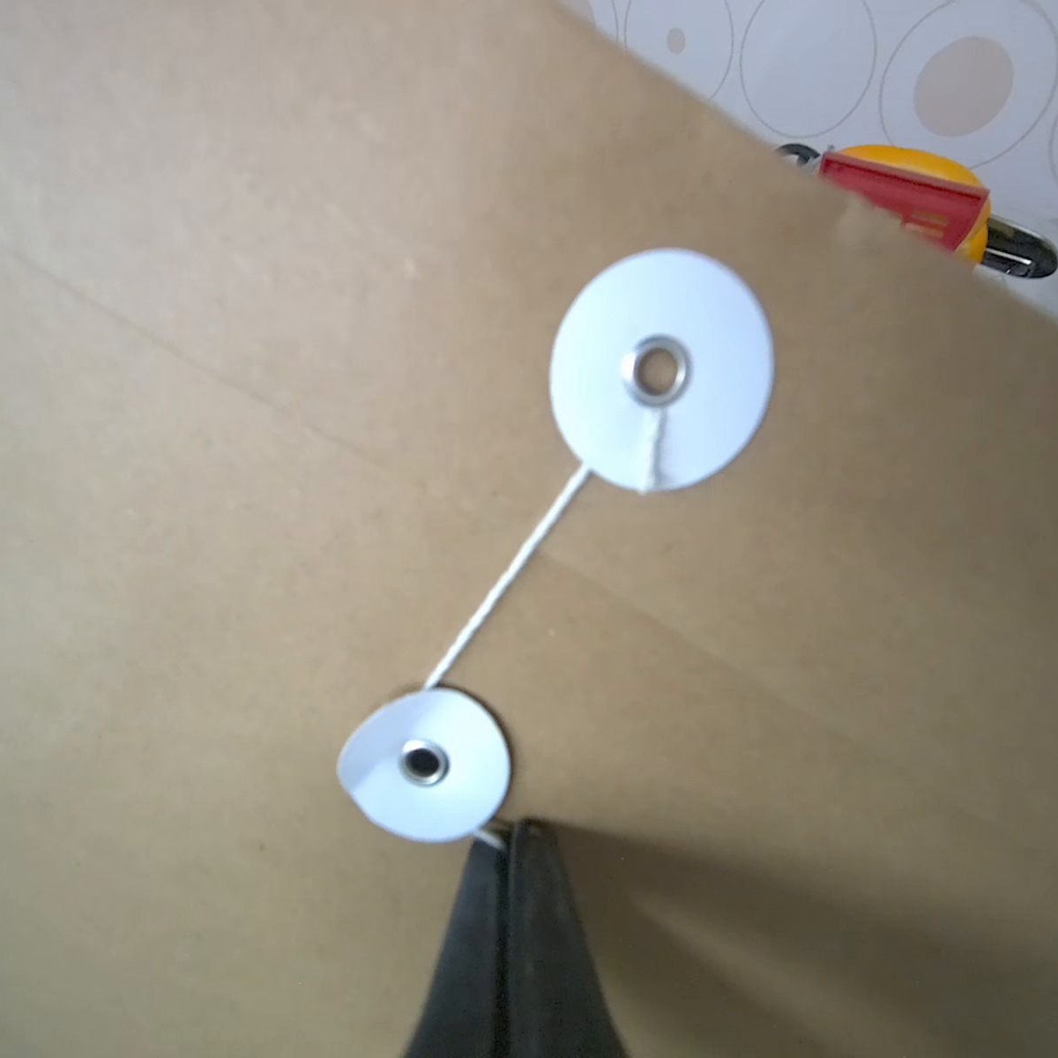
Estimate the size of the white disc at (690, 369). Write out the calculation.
Actual size ≈ 2.4 cm
Edge pixels: (551, 369), (773, 369)
Size in the image = 773 - 551 = 222 px
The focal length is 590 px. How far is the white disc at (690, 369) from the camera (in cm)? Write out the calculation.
Depth = focal length * actual size / size in the image = 590 * 2.4 / 222 = 6.4 cm
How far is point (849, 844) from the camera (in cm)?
7.7
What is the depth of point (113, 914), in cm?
11.0
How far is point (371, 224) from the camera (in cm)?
6.9
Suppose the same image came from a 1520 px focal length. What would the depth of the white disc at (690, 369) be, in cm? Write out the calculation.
Depth = focal length * actual size / size in the image = 1520 * 2.4 / 222 = 16.4 cm
